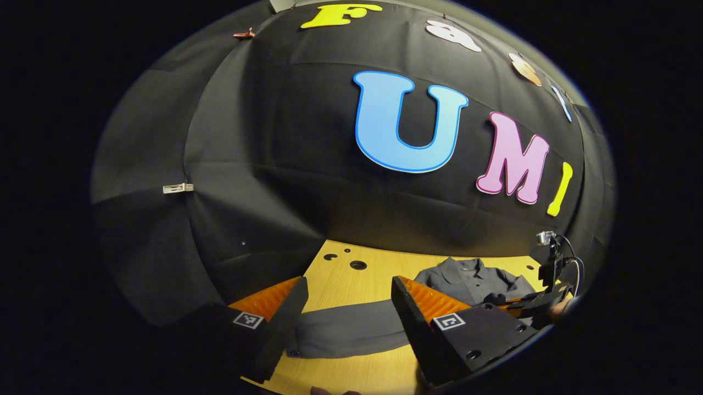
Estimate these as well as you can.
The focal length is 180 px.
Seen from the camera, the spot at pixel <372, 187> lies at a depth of 49.8 cm.
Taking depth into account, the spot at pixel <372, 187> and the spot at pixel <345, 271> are 28.9 cm apart.
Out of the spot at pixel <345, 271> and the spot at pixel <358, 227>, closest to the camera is the spot at pixel <345, 271>.
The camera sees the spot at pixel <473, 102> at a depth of 34.9 cm.
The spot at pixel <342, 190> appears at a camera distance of 51.3 cm.
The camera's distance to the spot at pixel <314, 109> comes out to 40.9 cm.
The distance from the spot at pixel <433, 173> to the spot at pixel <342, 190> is 27.0 cm.
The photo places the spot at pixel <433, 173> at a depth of 45.2 cm.
